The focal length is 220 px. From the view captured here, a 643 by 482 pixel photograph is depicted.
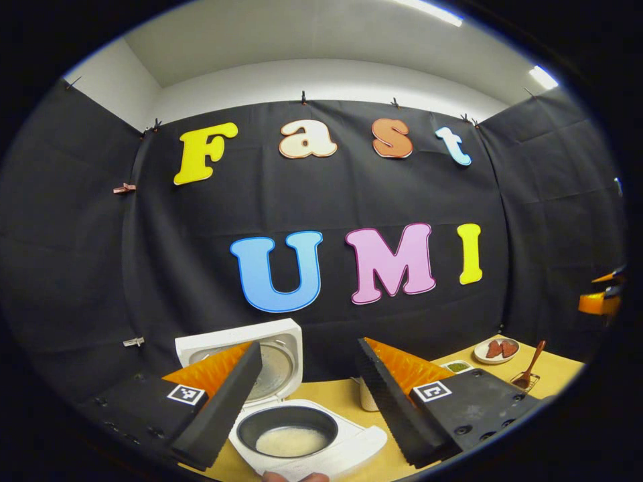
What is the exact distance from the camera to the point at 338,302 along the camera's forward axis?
738mm

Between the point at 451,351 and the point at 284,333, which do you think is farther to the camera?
the point at 451,351

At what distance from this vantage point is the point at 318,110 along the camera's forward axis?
852 mm

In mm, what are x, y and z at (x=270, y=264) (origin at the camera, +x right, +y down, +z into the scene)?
(-181, 93, 741)

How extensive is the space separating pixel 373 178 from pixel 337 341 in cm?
72.5

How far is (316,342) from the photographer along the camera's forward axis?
2.327 ft

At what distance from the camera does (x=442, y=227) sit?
2.624ft

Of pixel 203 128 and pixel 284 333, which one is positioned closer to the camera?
pixel 284 333

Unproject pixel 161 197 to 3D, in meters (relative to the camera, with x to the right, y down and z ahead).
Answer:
(-0.675, -0.219, 0.711)

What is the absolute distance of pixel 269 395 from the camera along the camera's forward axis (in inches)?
13.86

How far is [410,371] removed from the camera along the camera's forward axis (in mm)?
89

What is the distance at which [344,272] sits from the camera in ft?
2.475

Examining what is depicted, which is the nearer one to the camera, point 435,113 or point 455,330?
point 455,330

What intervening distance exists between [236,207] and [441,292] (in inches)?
35.54

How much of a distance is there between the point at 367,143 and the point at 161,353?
1.373 meters

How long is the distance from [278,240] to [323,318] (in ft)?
1.171

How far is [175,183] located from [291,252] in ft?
1.983

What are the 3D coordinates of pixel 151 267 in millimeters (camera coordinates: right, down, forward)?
(-690, 121, 664)

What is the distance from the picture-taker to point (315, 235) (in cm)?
76.8

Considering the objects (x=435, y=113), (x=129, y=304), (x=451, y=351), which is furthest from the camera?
(x=435, y=113)

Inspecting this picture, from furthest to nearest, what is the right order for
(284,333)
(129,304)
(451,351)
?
(451,351)
(129,304)
(284,333)

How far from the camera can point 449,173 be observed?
844 mm

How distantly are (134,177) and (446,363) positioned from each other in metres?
1.623
